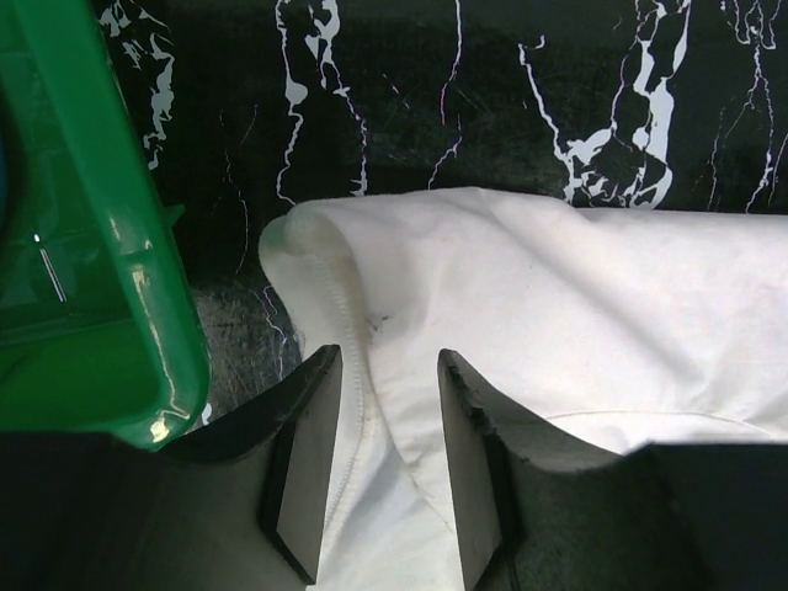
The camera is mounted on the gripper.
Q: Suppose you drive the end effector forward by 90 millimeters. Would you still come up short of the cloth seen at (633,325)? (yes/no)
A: no
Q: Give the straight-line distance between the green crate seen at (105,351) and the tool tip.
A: 86 millimeters
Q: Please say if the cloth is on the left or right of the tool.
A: right
